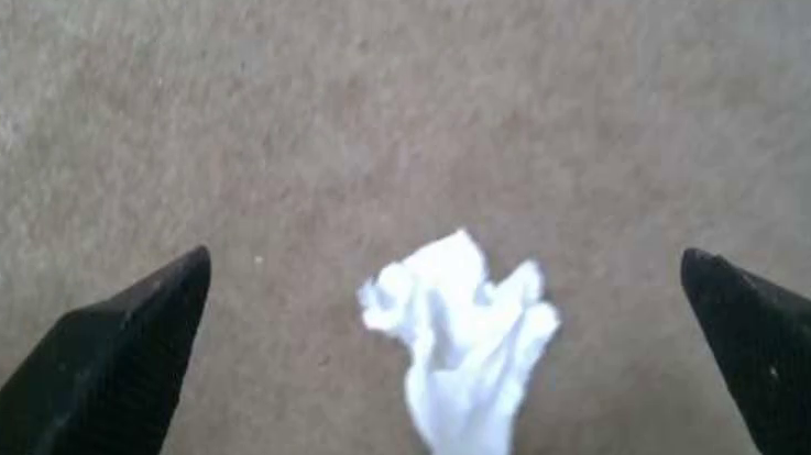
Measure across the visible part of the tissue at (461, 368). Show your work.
Real size ≈ 8.0 cm
Edge pixels: (405, 396), (560, 321)
Apparent size = sqrt((560 - 405)^2 + (396 - 321)^2) = 172 px
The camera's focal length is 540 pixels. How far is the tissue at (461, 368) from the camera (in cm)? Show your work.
Depth = focal length * real size / apparent size = 540 * 8.0 / 172 = 25.1 cm
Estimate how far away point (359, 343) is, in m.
0.262
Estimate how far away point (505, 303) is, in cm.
26.3
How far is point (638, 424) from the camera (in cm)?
24.3
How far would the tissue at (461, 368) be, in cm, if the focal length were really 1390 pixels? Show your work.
Depth = focal length * real size / apparent size = 1390 * 8.0 / 172 = 64.7 cm
